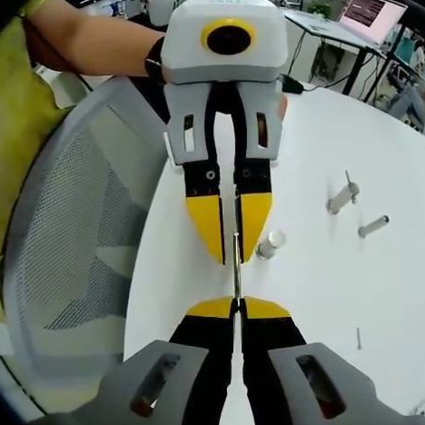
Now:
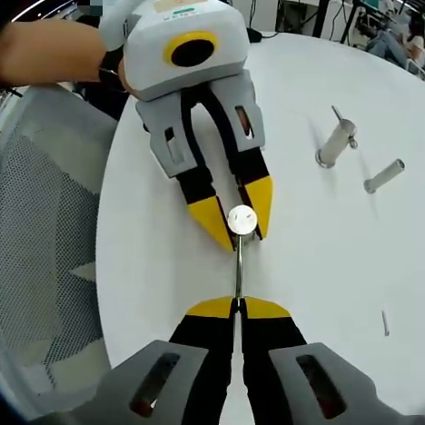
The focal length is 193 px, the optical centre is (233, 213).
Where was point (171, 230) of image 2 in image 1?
hidden
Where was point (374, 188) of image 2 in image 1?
[365, 234]
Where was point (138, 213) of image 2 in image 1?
[185, 219]
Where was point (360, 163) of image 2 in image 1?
[358, 214]
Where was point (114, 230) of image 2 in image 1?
[161, 227]
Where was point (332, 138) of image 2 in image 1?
[341, 193]
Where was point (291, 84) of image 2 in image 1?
[319, 140]
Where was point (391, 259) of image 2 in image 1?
[370, 290]
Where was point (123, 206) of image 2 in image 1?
[173, 210]
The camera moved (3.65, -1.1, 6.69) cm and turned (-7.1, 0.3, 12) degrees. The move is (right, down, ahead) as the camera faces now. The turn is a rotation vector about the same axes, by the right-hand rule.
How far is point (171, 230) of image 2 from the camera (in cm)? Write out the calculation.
In image 1: hidden, so can't triangulate
Depth ≈ 18.6 cm
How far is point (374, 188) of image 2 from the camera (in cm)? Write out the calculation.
In image 1: (365, 234)
Lens distortion: too large to triangulate
Depth ≈ 18.1 cm
